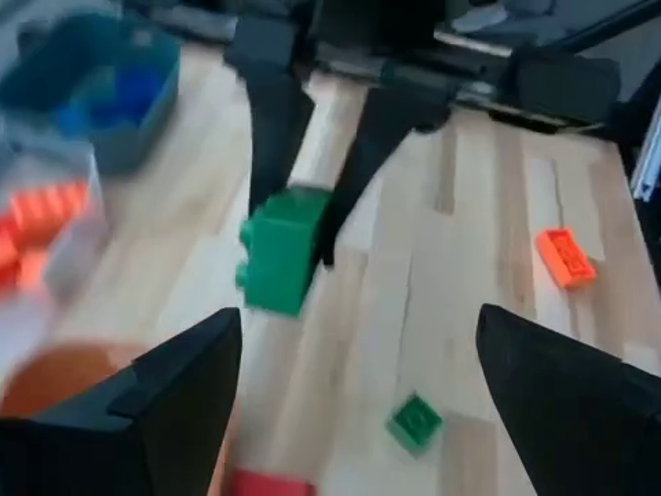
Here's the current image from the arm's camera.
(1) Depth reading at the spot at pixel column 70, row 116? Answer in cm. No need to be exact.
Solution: 51 cm.
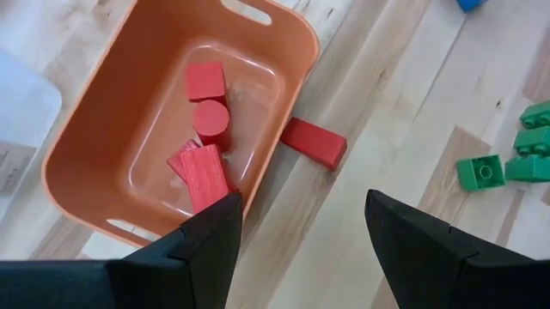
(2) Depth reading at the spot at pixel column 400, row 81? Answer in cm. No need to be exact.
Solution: 30 cm.
